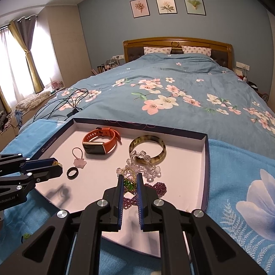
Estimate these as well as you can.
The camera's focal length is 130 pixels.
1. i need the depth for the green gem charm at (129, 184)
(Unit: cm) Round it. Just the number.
17
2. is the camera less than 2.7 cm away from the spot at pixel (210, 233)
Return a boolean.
false
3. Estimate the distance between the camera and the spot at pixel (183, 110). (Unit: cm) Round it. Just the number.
44
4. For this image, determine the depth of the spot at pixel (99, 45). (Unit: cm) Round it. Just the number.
208
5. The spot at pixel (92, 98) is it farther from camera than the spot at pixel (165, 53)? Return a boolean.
false
